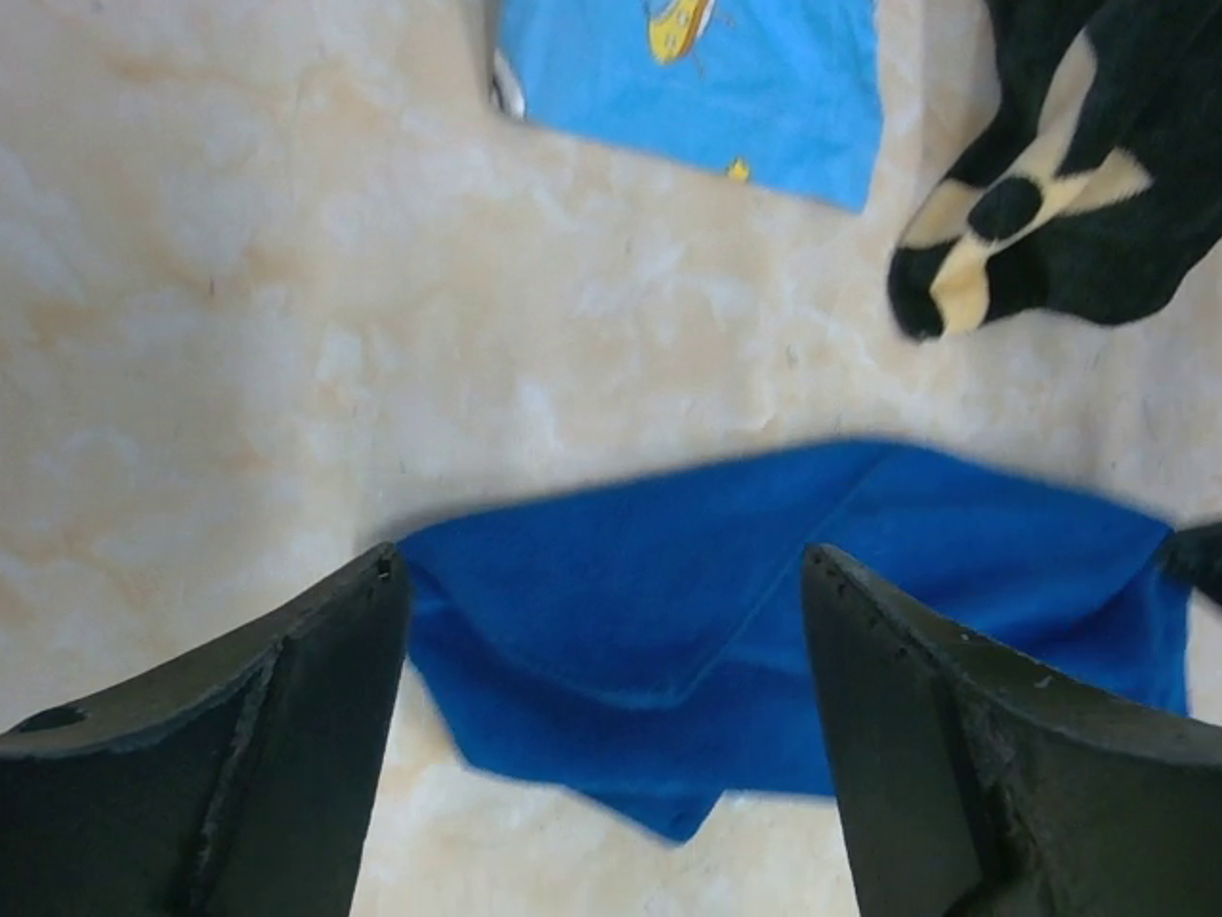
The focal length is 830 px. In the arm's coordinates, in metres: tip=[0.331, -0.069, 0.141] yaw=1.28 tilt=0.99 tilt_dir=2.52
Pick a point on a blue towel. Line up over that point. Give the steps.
Blue towel: pixel (722, 85)
Spot straight below the gripper: (433, 536)
Offset right in the picture ~ 0.107 m
Offset up in the picture ~ 0.167 m
Picture right, in the arm's axes = (cos(yaw), sin(yaw)) = (cos(1.28), sin(1.28)) = (0.287, 0.958)
Picture up, in the arm's axes = (-sin(yaw), cos(yaw)) = (-0.958, 0.287)
Move = offset right * picture right + offset up * picture up = 0.107 * (0.287, 0.958) + 0.167 * (-0.958, 0.287) = (-0.129, 0.150) m
Target = tip + move = (0.331, -0.069) + (-0.129, 0.150) = (0.202, 0.081) m
Length of the move = sqrt((-0.129)**2 + 0.150**2) = 0.198 m
Lined up already (within 0.02 m)? 0.198 >= 0.02, so no
